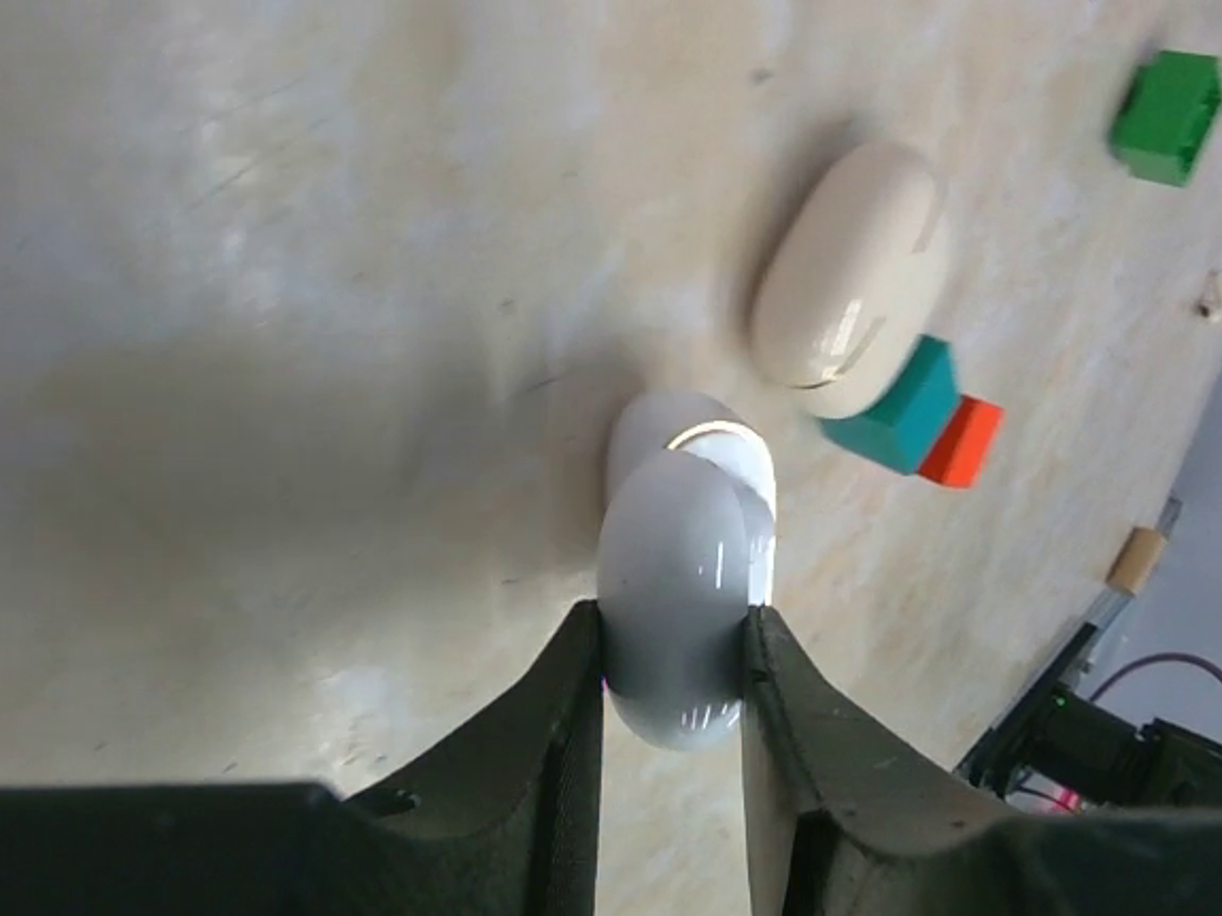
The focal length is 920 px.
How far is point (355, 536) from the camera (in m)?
0.134
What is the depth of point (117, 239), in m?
0.094
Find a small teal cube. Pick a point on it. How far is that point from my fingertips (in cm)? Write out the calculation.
Where the fingertips would meet: at (678, 629), depth ≈ 14.9 cm
Small teal cube: at (891, 434), depth ≈ 20.9 cm
Forward = object depth − fingertip depth = 20.9 − 14.9 = 6.0 cm
Right of the fingertips ≈ 4.9 cm
Down from the fingertips ≈ -3.7 cm
Total distance = √(forward² + right² + down²) = √(6.0² + 4.9² + (-3.7)²) = 8.6 cm
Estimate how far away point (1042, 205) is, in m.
0.284
